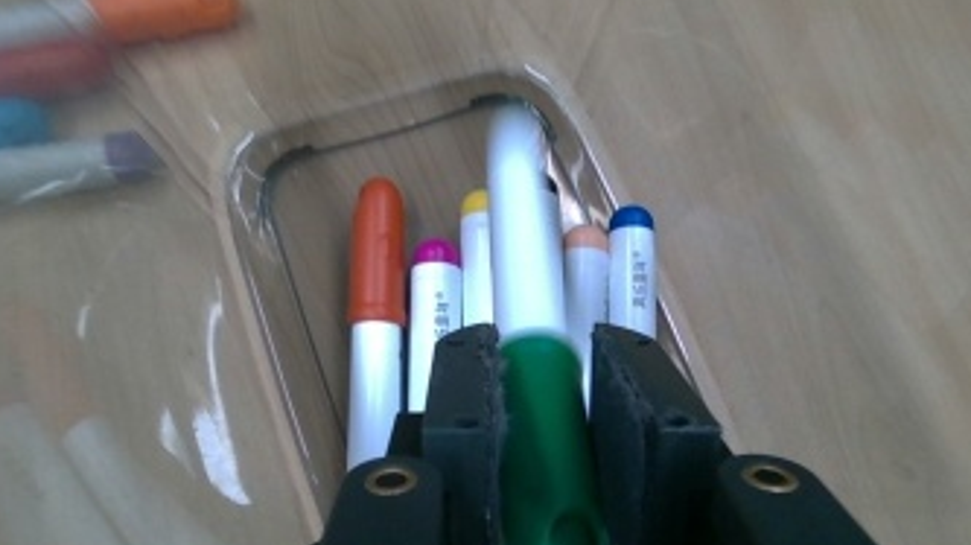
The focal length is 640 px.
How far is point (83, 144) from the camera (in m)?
0.20
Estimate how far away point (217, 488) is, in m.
0.19
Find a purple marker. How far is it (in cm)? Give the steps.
Pixel: (7, 176)
Endpoints: (36, 147), (43, 196)
Span in pixels = sqrt((43 - 36)^2 + (196 - 147)^2) = 49 px
Real span ≈ 1.5 cm
Depth = focal length * real span / span in pixels = 640 * 1.5 / 49 = 19.6 cm
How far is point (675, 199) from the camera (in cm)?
22.4
